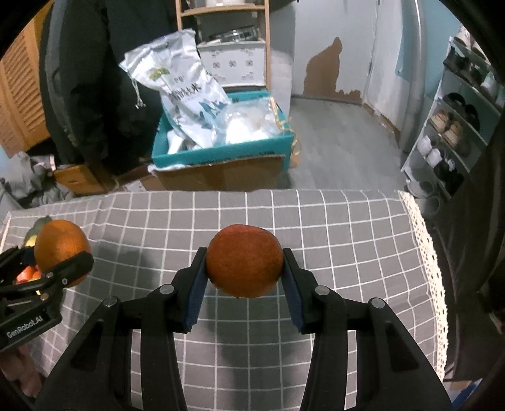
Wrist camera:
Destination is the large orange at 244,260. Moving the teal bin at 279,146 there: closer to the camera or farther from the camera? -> Closer.
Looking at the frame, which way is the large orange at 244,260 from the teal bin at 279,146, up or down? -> Down.
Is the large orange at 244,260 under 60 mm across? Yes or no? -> Yes.
